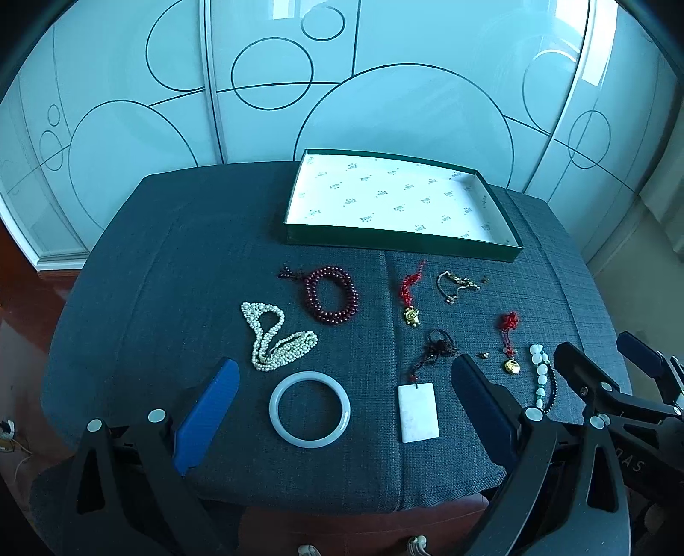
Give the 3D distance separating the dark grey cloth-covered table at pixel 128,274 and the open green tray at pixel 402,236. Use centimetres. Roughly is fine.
38 cm

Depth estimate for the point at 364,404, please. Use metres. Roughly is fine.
0.22 m

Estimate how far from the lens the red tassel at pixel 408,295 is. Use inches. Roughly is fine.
11 in

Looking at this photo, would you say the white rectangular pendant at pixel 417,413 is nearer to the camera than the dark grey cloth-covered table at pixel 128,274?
Yep

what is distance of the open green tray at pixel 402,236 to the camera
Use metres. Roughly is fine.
0.30 m

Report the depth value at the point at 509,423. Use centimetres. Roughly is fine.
6 cm

